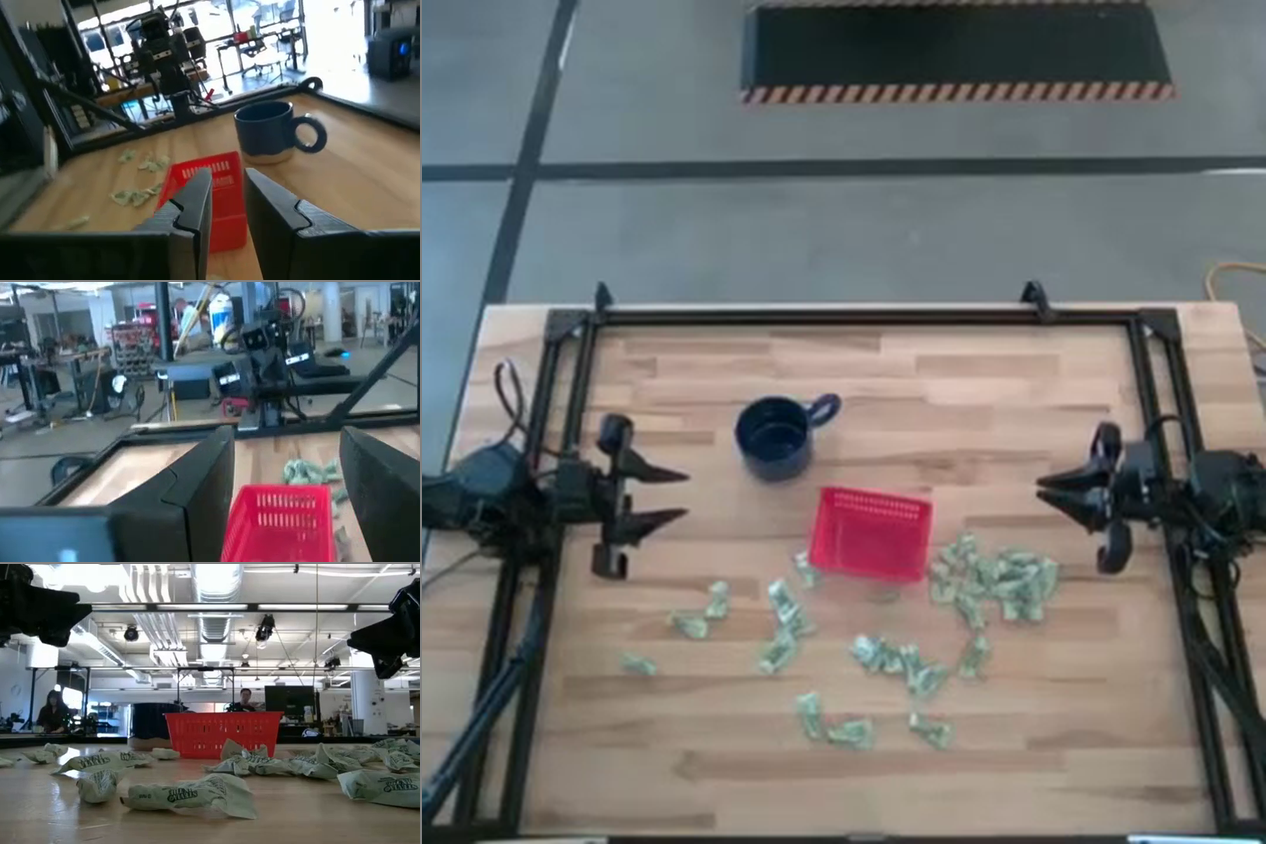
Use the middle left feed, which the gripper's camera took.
What's the forward offset of the red basket at (274, 522) from the fingertips along the tool axis? (Unit: cm) Leave out the unit. 24
in gripper frame, up/down to the red basket at (274, 522)? (Unit: cm) Leave out the unit. Use signs: + is down. 26
